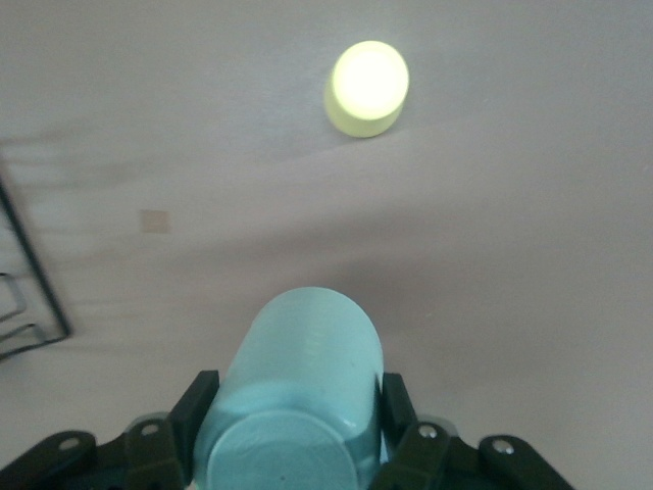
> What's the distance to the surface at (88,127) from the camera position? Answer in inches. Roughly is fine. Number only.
15
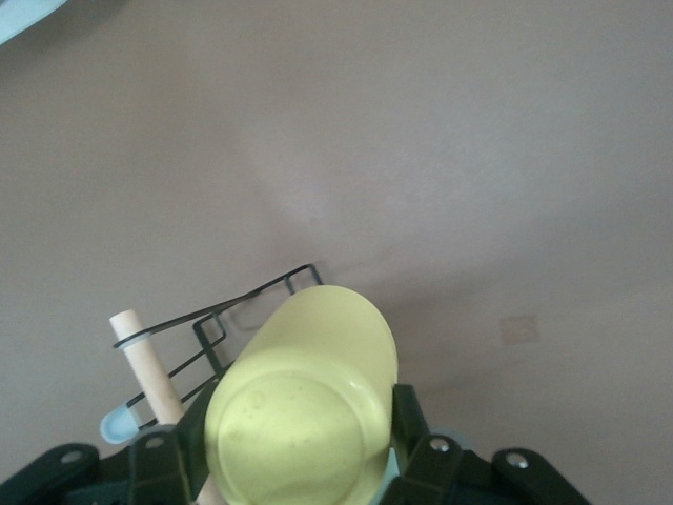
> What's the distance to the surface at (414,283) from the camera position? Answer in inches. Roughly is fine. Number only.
14
